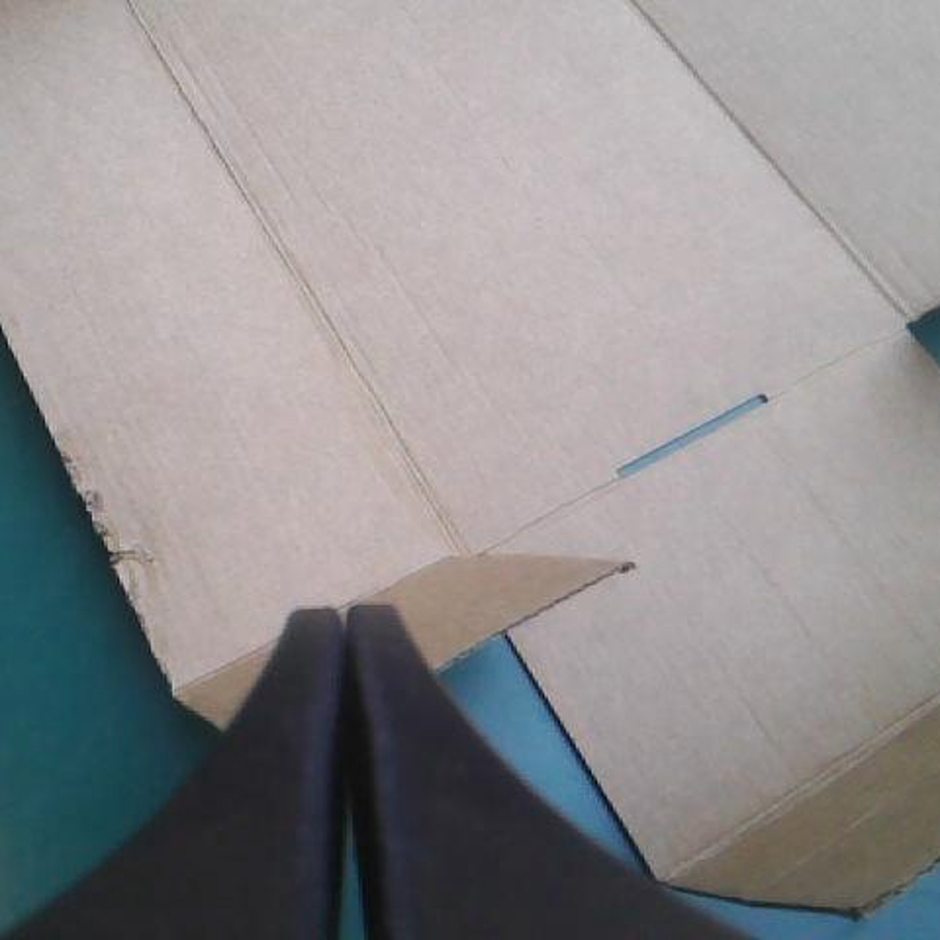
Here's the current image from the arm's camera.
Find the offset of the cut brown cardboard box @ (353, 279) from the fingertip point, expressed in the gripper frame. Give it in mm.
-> right by 7 millimeters, up by 0 millimeters and forward by 227 millimeters
